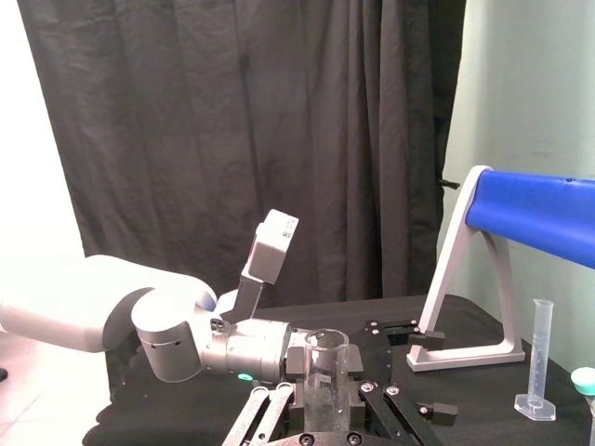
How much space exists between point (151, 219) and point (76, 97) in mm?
469

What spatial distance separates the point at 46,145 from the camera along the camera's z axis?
136.9 centimetres

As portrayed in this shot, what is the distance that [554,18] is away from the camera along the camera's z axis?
2.602 feet

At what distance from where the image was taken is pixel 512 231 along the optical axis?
381 mm

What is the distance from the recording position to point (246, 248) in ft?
4.058

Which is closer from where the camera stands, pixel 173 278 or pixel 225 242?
pixel 173 278

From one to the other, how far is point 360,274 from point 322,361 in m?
0.878

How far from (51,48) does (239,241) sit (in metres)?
0.872

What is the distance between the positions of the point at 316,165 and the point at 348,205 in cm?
19.3

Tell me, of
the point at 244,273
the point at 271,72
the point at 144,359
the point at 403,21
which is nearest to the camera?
the point at 244,273

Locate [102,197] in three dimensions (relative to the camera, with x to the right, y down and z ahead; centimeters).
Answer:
(-69.1, -11.0, 126.7)

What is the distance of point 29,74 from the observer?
130.9 centimetres

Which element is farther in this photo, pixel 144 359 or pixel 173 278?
pixel 144 359

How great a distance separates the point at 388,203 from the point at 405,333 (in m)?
0.536

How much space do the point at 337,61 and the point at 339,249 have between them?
532 millimetres

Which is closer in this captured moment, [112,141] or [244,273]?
[244,273]

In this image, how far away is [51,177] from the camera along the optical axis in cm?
139.7

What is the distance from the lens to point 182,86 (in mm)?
1146

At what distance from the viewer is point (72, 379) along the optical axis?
5.116ft

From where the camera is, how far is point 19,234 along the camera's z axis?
1483 mm

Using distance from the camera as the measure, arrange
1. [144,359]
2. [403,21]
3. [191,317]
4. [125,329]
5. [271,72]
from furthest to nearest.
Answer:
[271,72]
[403,21]
[144,359]
[125,329]
[191,317]

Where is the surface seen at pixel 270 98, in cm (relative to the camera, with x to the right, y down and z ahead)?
(-9.5, -40.0, 111.5)

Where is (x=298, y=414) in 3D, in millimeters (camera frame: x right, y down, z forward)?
(-1, 74, 144)
